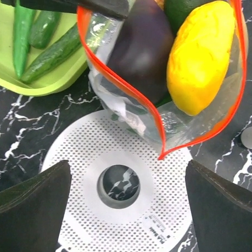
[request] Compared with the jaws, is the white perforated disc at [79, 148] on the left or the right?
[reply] left
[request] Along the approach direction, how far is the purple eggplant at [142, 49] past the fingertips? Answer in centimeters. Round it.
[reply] 9
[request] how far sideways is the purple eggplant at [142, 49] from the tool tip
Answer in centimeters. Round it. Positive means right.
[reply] +2
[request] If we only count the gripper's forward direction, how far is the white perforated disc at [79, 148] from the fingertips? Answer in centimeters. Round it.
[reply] 10
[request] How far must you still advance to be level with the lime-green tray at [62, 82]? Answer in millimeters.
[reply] 159
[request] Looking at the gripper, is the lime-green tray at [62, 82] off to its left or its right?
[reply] left
